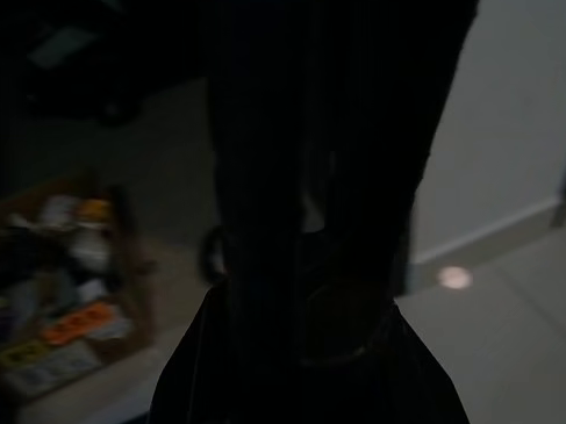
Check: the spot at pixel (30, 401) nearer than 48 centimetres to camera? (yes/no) No.
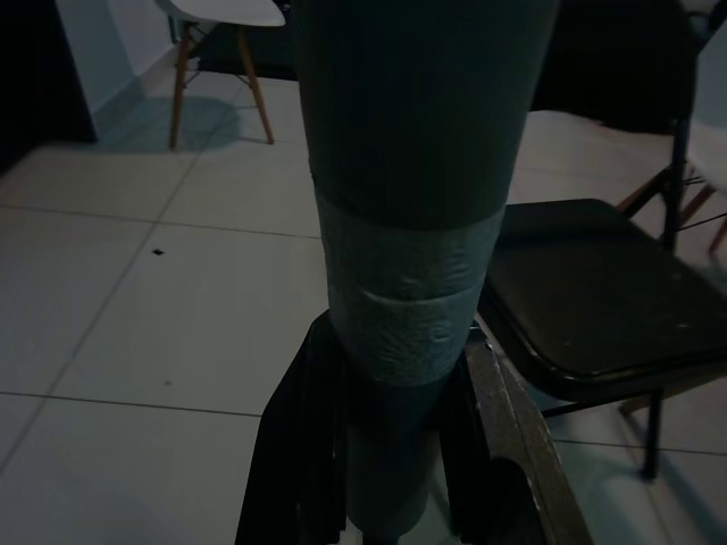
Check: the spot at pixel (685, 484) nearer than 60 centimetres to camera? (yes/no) No.
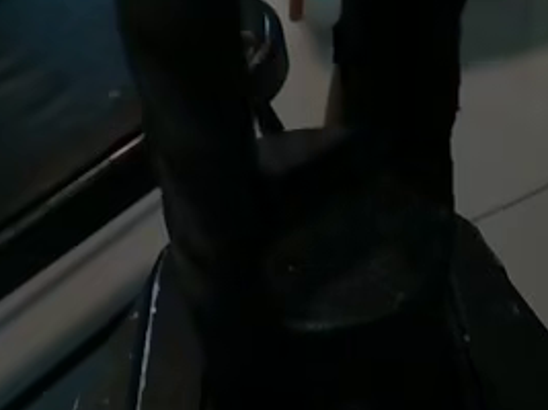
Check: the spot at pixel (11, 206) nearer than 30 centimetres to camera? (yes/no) No.
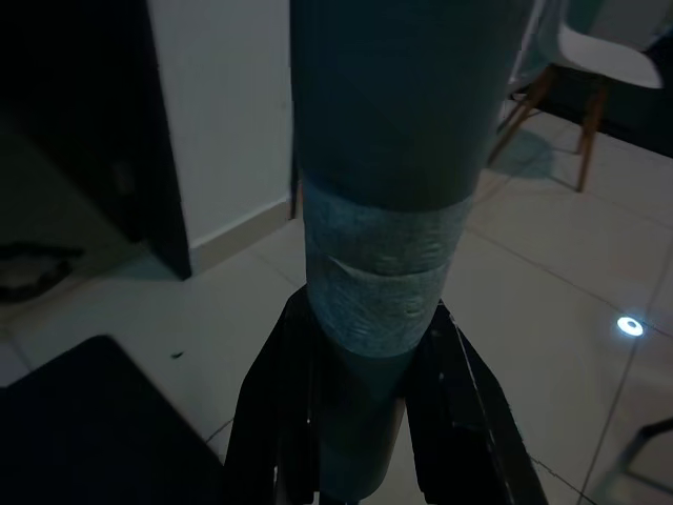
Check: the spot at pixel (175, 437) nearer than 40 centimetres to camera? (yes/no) No.
